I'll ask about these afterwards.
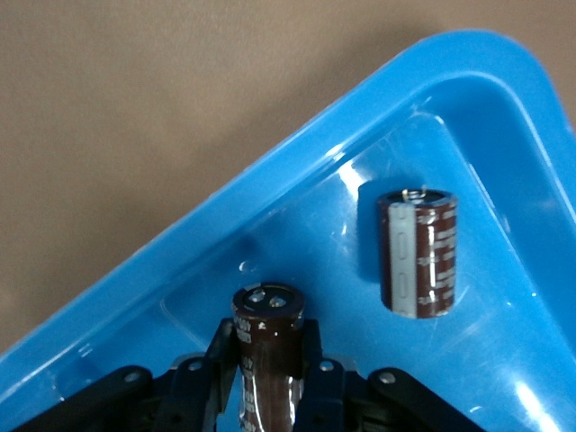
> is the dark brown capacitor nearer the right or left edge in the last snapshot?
right
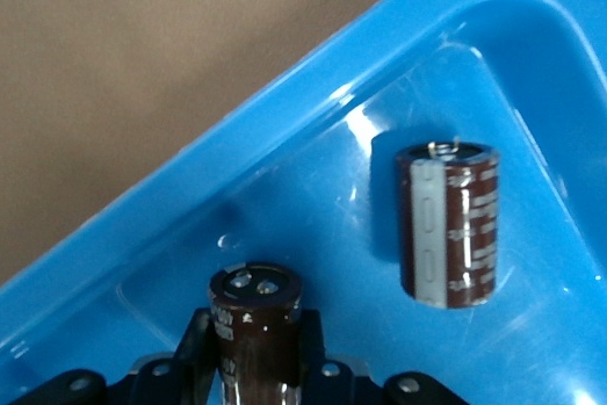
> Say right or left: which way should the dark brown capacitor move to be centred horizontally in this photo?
left
